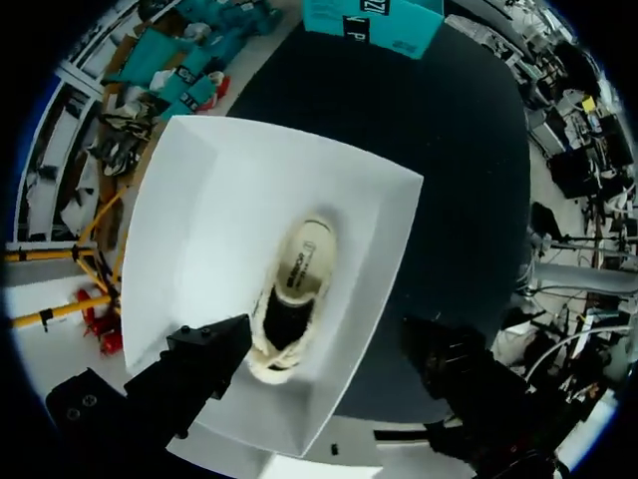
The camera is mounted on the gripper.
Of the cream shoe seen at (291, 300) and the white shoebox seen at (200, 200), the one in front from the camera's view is the cream shoe.
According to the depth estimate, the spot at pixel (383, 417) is 32 cm from the camera.
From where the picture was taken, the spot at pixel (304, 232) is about 28 cm away.
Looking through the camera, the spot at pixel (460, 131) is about 32 cm away.
